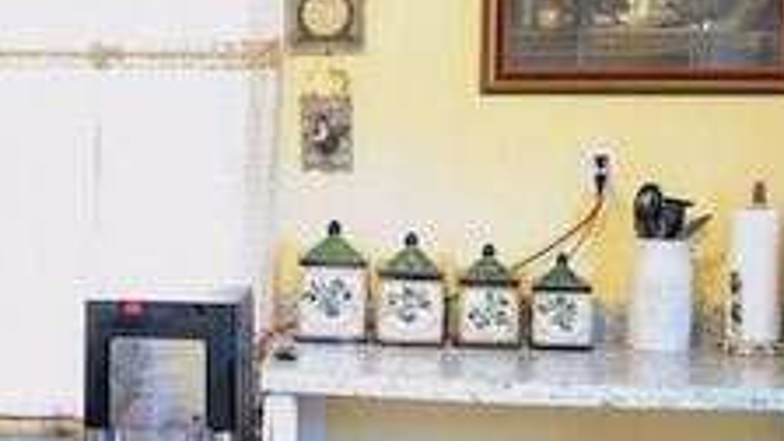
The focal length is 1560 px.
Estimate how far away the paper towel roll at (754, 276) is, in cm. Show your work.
Opposite edges: (755, 205), (752, 349)
Actual size ~ 31.0 cm
Size in the image = sqrt((755 - 752)**2 + (349 - 205)**2) = 144 px
Depth = focal length * actual size / size in the image = 1560 * 31.0 / 144 = 335.8 cm
